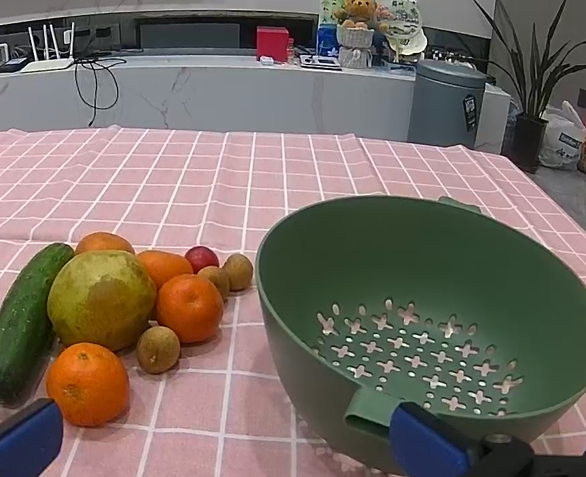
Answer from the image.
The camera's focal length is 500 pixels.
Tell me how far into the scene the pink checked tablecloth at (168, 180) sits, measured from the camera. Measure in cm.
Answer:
52.7 centimetres
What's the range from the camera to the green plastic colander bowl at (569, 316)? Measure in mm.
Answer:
257 millimetres
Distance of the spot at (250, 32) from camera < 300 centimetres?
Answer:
Yes
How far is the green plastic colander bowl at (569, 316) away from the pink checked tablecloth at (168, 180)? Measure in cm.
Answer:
40.9 centimetres
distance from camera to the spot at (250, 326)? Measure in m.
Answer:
0.322 metres
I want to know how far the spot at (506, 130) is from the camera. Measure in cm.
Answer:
186.2 centimetres
